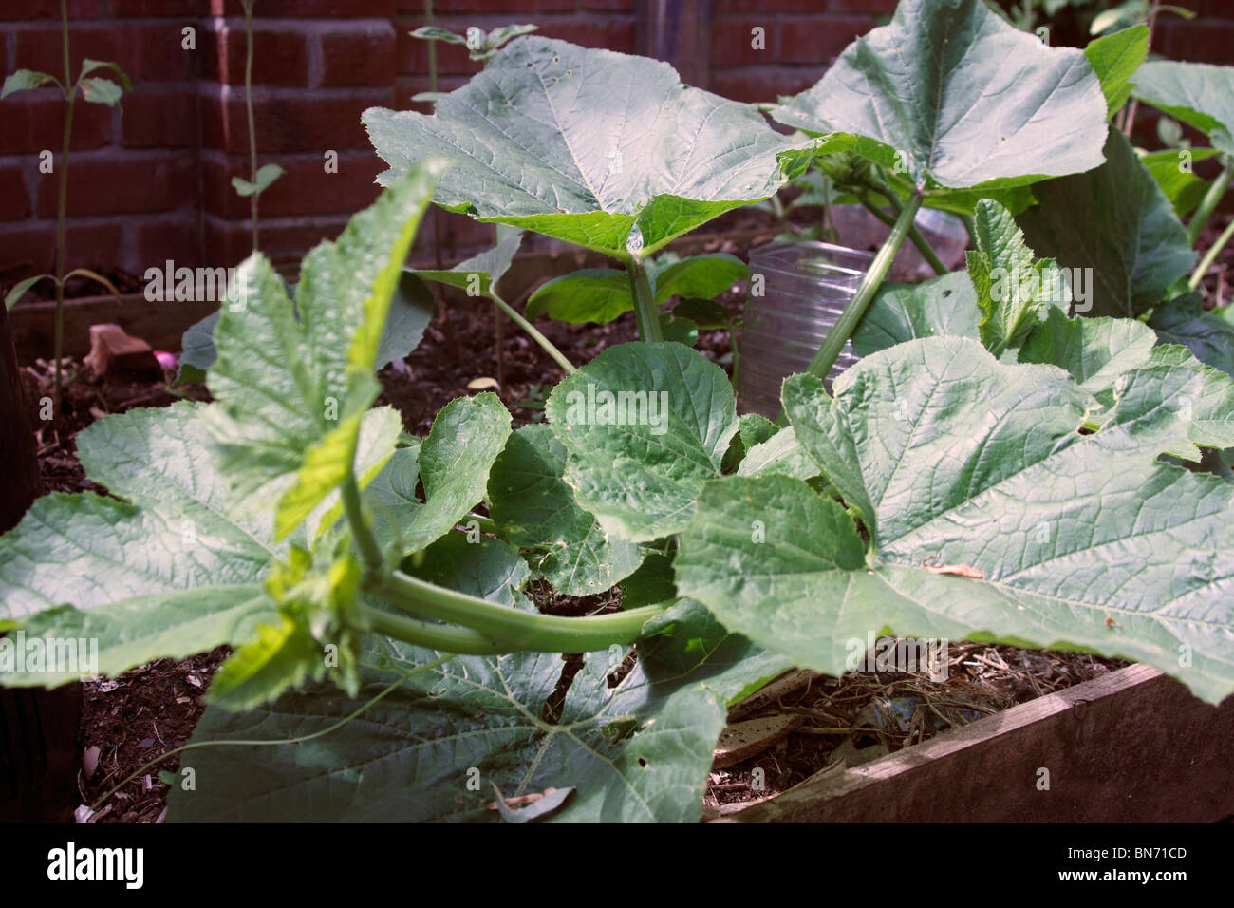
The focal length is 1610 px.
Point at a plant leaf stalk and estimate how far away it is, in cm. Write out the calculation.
Location: (473, 611)
Edges: (364, 574), (630, 643)
Apparent size = sqrt((630 - 364)**2 + (643 - 574)**2) = 275 px
Real size ~ 15.1 cm
Distance = focal length * real size / apparent size = 1610 * 15.1 / 275 = 88.4 cm
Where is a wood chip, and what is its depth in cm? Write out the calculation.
Location: (772, 693)
Edges: (728, 717), (817, 672)
Apparent size = sqrt((817 - 728)**2 + (717 - 672)**2) = 100 px
Real size ~ 6.9 cm
Distance = focal length * real size / apparent size = 1610 * 6.9 / 100 = 111.1 cm
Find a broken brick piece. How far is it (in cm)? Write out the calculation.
Location: (120, 352)
Edges: (90, 342), (160, 367)
Apparent size = sqrt((160 - 90)**2 + (367 - 342)**2) = 74 px
Real size ~ 6.9 cm
Distance = focal length * real size / apparent size = 1610 * 6.9 / 74 = 150.1 cm
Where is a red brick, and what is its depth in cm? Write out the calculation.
Location: (291, 122)
Edges: (202, 127), (390, 105)
Apparent size = sqrt((390 - 202)**2 + (127 - 105)**2) = 189 px
Real size ~ 19.3 cm
Distance = focal length * real size / apparent size = 1610 * 19.3 / 189 = 164.4 cm
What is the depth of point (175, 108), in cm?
165.9
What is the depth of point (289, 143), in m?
1.649
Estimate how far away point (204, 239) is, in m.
1.708
